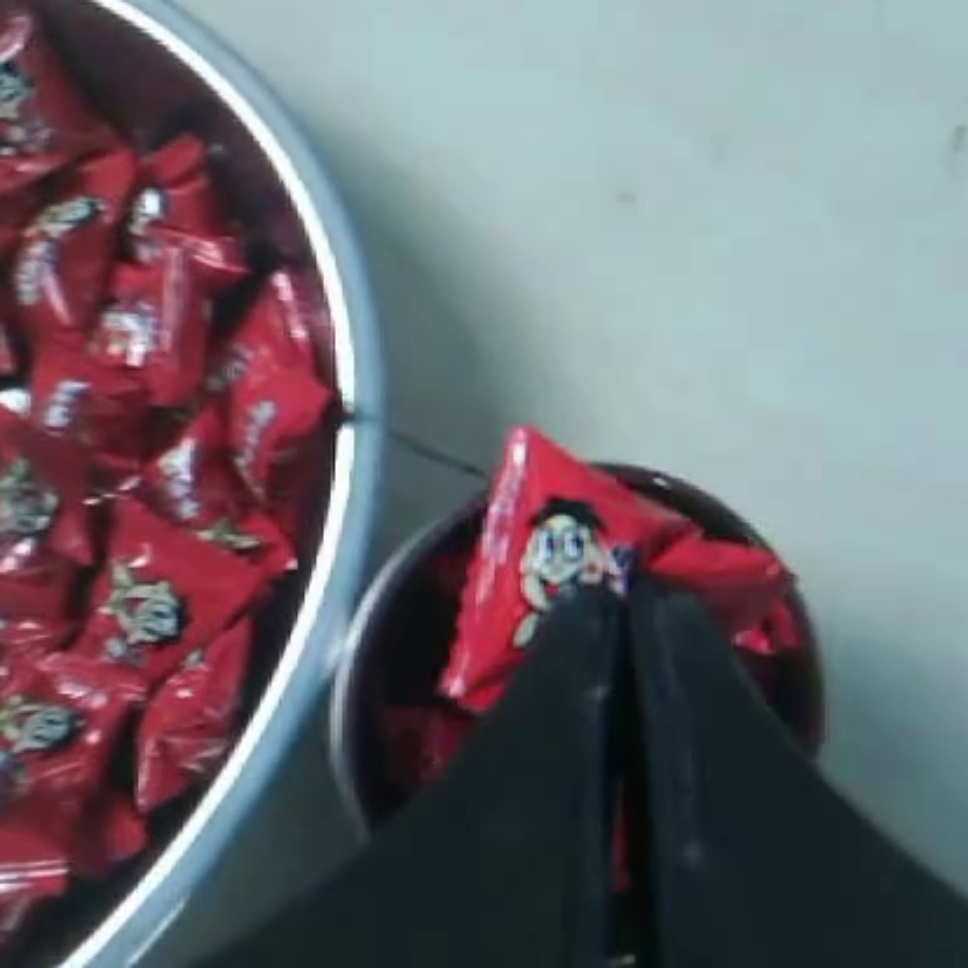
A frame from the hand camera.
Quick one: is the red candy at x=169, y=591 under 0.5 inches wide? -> No
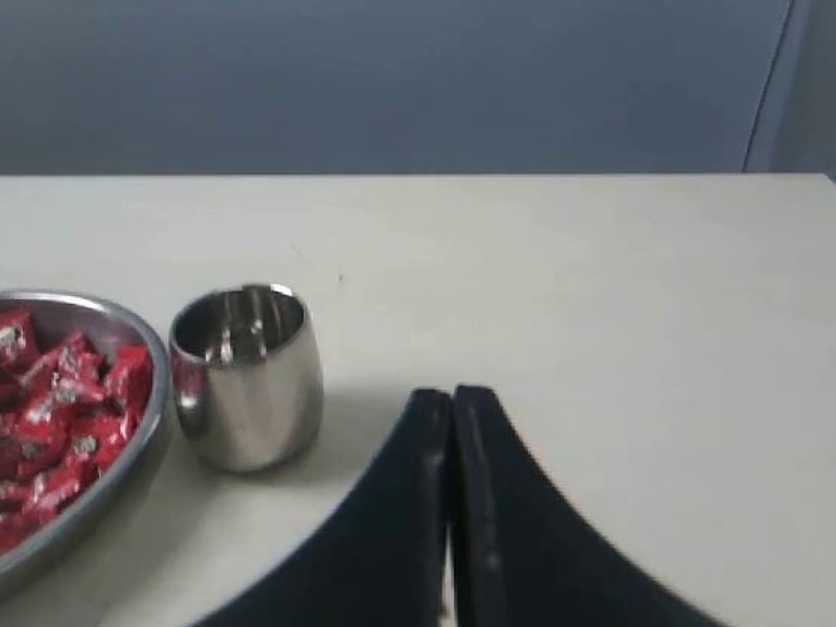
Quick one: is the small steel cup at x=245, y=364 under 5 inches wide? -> Yes
